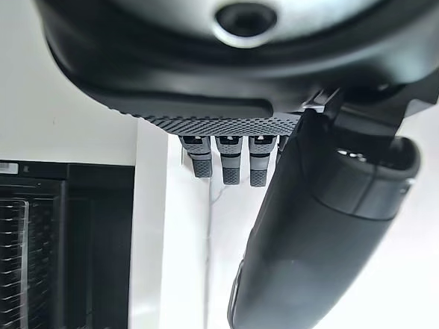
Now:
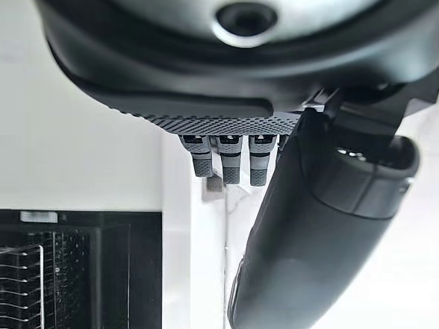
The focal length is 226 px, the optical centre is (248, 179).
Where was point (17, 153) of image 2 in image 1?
out of view
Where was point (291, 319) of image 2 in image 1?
on the gripper
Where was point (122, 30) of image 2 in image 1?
on the gripper
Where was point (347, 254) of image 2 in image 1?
on the gripper
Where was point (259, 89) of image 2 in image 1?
on the gripper
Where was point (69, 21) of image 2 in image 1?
on the gripper
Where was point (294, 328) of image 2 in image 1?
on the gripper
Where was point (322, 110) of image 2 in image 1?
on the gripper
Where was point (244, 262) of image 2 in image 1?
on the gripper
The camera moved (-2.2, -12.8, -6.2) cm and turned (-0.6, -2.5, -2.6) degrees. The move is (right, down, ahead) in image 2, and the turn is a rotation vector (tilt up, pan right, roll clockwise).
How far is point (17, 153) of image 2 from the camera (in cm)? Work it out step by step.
In image 1: out of view, so can't triangulate
Depth ≈ 37.4 cm
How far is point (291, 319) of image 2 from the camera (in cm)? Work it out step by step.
In image 1: it moves with the camera, so can't triangulate
Depth ≈ 8.8 cm
